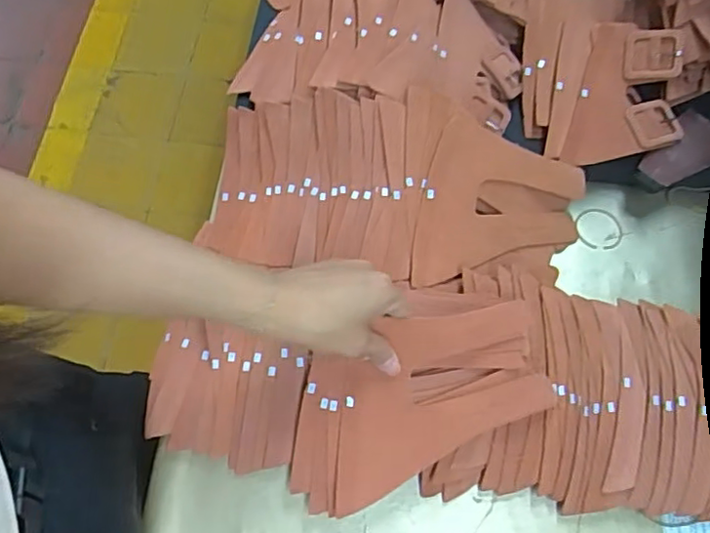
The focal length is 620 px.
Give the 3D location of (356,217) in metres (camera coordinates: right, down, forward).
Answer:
(0.001, -0.045, 0.567)

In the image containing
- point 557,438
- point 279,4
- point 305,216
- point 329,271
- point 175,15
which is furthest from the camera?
point 175,15

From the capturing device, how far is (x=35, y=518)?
0.350 m

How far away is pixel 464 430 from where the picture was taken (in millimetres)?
477

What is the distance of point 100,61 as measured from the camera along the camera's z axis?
1613 mm

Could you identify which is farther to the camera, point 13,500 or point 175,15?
point 175,15

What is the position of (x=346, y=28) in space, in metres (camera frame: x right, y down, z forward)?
(-0.008, -0.234, 0.613)

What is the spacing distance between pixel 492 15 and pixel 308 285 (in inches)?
15.80

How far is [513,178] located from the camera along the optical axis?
1.884ft

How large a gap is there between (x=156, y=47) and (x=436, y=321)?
1.451m

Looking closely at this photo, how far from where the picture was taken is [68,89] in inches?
62.02

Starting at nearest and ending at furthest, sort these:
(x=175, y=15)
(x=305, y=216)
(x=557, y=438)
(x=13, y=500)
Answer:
(x=13, y=500), (x=557, y=438), (x=305, y=216), (x=175, y=15)

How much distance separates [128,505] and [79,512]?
0.209 feet

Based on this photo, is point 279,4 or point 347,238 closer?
point 347,238

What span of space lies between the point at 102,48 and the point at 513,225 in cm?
145.2

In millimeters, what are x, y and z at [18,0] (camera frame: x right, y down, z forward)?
(-921, -727, 1702)

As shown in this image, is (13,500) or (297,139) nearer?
(13,500)

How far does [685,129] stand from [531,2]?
0.203 m

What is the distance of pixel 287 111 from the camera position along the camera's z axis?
605 millimetres

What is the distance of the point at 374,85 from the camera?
0.586 m

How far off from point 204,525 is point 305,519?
84mm

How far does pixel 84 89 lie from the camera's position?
1.577m

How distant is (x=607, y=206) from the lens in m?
0.633
